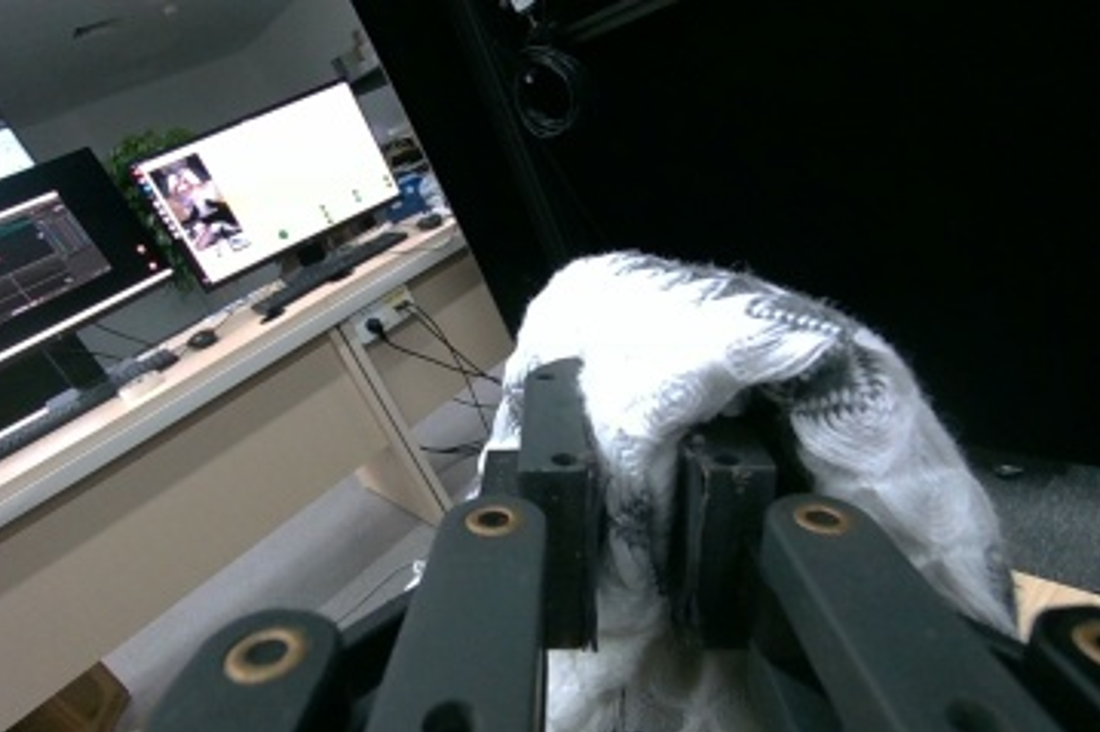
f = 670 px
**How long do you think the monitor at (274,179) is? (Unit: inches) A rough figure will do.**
23

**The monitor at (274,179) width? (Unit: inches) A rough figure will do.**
14

